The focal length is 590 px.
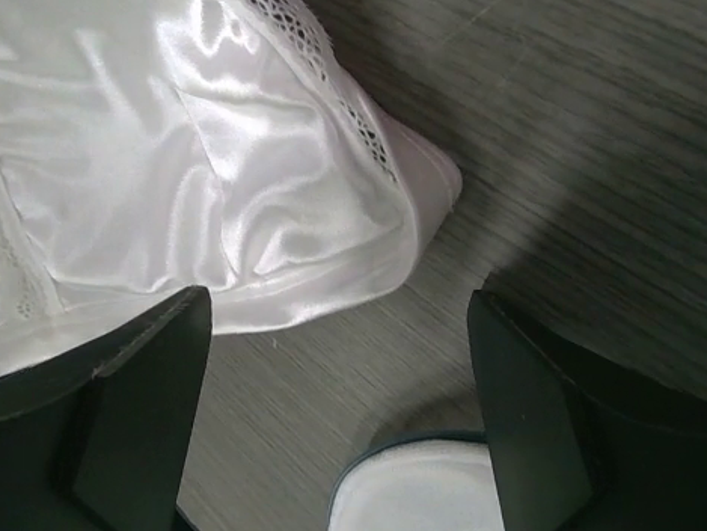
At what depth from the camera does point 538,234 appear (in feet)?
0.446

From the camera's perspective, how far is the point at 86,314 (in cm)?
21.3

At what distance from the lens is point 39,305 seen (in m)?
0.215

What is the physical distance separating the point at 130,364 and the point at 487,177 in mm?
88

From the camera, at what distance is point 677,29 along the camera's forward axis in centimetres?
10.3

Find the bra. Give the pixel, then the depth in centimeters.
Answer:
(89, 124), 17.7 centimeters

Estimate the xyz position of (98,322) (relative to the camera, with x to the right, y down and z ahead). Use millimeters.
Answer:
(-92, 20, 213)

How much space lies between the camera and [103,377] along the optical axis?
0.086 m

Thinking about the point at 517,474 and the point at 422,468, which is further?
the point at 422,468

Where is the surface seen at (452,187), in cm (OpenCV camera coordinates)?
(2.4, -1.9, 14.0)

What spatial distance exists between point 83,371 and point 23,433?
0.96 inches

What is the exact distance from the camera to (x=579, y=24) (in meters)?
0.113

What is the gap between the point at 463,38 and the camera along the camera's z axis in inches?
5.05

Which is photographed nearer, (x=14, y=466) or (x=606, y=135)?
(x=14, y=466)

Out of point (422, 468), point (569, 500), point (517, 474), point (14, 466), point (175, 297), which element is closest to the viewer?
point (14, 466)

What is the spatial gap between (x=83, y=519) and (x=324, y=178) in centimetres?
8.9

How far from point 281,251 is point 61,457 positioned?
0.091 meters

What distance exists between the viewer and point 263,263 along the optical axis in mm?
163
